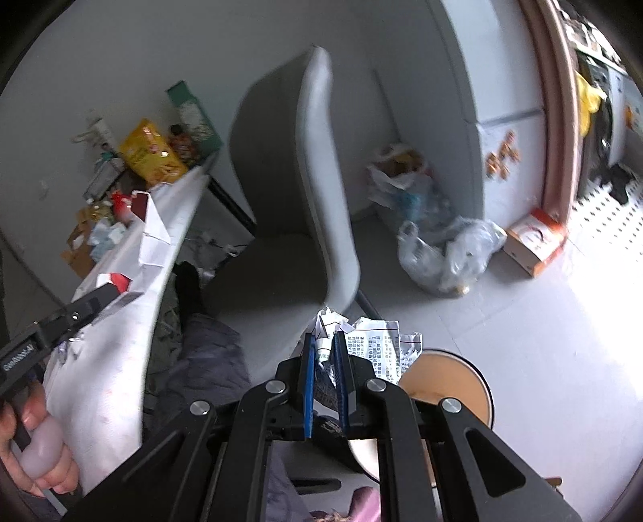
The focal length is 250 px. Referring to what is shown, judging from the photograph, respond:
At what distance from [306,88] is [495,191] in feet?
2.325

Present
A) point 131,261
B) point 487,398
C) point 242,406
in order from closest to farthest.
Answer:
point 242,406, point 487,398, point 131,261

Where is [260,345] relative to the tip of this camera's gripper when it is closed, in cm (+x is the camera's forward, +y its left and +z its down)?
(36.0, 12.8, 11.0)

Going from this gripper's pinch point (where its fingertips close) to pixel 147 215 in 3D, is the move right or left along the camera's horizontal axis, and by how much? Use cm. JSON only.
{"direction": "left", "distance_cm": 10.9}

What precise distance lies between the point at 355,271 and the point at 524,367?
25.80 inches

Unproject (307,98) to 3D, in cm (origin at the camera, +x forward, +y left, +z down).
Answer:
(28.4, 2.0, -25.1)

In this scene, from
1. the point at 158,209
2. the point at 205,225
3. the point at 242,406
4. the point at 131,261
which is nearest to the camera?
the point at 242,406

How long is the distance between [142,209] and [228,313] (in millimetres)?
514

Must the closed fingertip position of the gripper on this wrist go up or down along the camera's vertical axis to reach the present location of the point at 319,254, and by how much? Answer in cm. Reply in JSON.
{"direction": "up", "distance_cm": 7.4}

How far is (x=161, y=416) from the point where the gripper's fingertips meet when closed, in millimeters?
209

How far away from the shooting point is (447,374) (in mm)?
369

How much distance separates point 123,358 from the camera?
0.186 metres

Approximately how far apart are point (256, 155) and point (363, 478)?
983mm

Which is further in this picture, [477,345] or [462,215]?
[462,215]

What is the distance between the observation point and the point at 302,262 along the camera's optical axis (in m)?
0.612

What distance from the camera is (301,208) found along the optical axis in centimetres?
62.1

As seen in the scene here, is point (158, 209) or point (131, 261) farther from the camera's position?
point (158, 209)

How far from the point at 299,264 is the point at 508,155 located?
76.1 cm

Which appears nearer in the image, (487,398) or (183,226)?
(487,398)

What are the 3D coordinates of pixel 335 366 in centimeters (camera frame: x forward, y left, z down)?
(9.7, -0.6, 3.8)

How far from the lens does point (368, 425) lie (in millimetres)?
65

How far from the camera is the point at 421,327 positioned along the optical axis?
81.6 cm

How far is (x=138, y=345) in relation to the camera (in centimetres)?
20.7

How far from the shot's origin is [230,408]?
0.073m

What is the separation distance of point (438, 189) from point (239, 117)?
2.533 feet

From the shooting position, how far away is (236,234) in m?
1.203

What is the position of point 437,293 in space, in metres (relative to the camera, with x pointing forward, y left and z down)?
(0.866, -0.441, 0.068)
